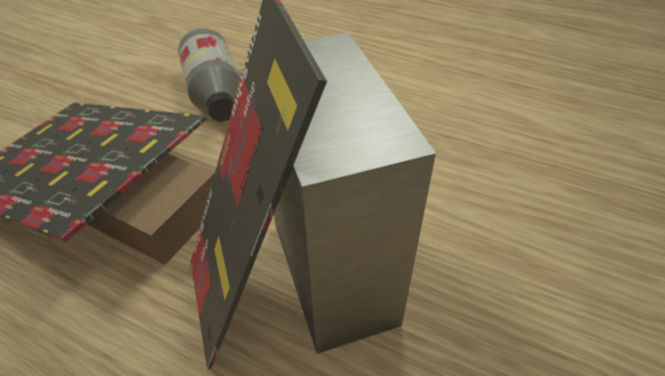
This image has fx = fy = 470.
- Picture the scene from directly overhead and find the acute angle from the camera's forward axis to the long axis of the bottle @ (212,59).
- around 19°
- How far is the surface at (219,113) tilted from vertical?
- around 0°
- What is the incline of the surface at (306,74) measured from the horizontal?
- around 67°
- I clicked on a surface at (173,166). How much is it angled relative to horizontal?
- around 0°
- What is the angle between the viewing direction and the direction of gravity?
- around 43°
